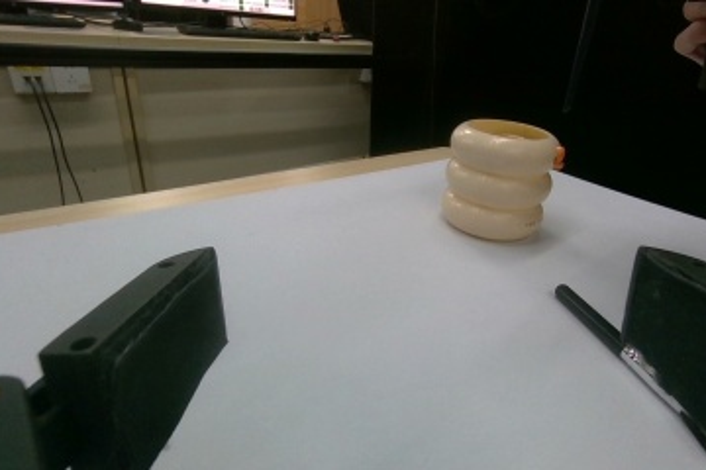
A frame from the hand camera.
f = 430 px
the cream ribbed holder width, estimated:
93 millimetres
